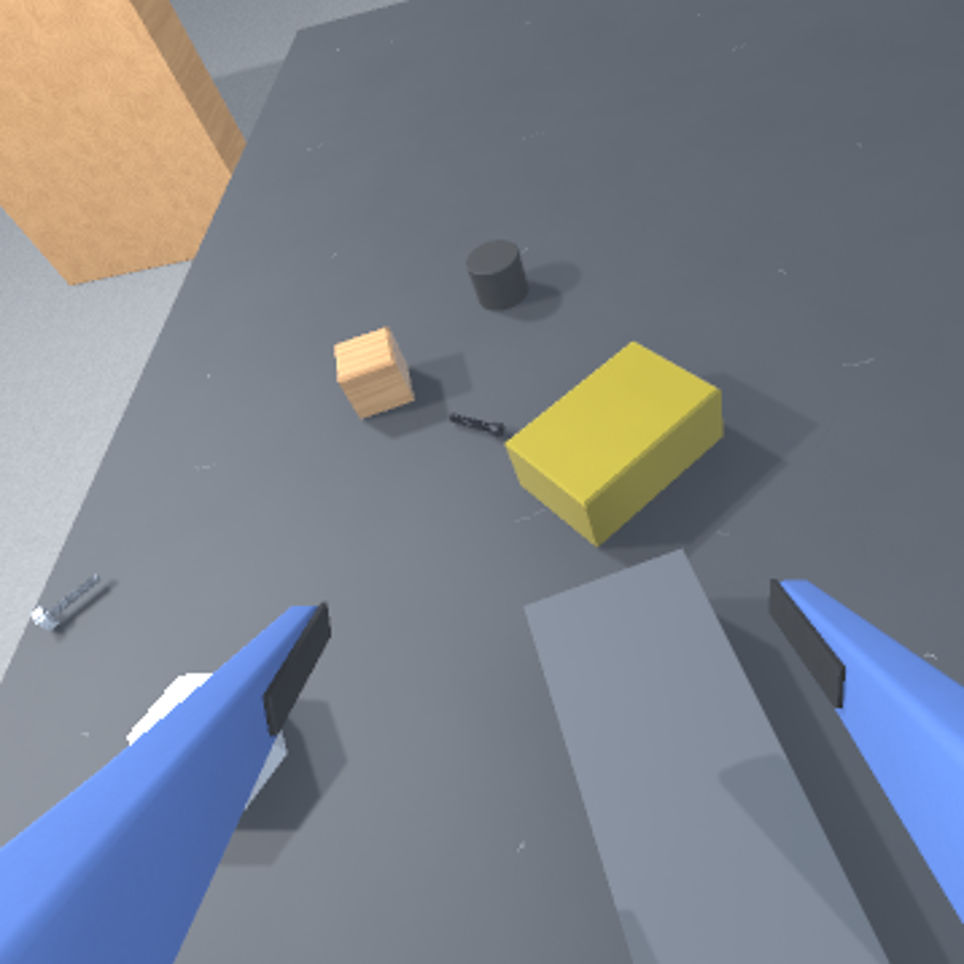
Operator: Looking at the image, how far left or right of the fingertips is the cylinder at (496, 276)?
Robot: 2 cm left.
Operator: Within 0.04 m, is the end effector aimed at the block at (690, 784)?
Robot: Nope.
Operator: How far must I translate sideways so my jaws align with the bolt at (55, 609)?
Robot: 19 cm left.
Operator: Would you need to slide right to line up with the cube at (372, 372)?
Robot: Nope.
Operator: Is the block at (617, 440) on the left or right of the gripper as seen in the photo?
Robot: Right.
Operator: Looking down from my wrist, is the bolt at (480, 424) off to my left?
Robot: Yep.
